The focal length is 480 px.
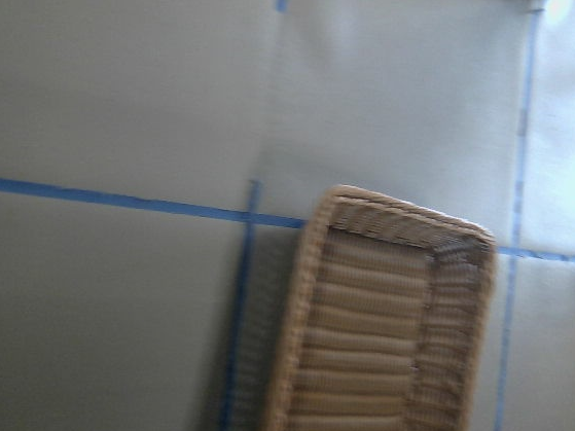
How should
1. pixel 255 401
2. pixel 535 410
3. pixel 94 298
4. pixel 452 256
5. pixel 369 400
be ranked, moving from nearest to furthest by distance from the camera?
pixel 94 298 → pixel 255 401 → pixel 369 400 → pixel 452 256 → pixel 535 410

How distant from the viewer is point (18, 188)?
1.218 ft

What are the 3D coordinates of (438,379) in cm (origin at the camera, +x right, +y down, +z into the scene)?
(16.8, 18.2, 53.6)

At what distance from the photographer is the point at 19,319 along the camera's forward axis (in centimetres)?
37.9

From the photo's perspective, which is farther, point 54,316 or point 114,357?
point 114,357

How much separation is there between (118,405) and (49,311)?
0.364ft

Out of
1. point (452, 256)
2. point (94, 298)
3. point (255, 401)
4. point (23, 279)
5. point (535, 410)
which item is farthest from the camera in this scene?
point (535, 410)

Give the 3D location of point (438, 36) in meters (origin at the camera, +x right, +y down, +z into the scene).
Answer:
(0.178, -0.211, 0.569)

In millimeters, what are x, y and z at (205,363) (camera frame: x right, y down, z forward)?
(-80, 144, 464)

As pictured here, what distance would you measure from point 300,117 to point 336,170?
2.65 inches

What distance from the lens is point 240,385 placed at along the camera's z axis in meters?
0.47

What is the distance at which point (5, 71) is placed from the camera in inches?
15.23

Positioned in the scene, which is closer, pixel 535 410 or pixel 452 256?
pixel 452 256

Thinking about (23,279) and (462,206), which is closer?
(23,279)

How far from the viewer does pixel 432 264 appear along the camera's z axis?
0.57 meters

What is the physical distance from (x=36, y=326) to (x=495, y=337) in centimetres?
52.8

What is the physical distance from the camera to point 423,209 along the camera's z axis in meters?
0.48

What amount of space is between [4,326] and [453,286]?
0.45 metres

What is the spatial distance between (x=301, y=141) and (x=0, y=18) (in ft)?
0.94

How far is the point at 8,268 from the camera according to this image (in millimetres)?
371

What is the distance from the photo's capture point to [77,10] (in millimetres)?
416

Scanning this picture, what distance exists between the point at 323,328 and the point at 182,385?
0.490 ft

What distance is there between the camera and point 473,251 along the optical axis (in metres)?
0.54
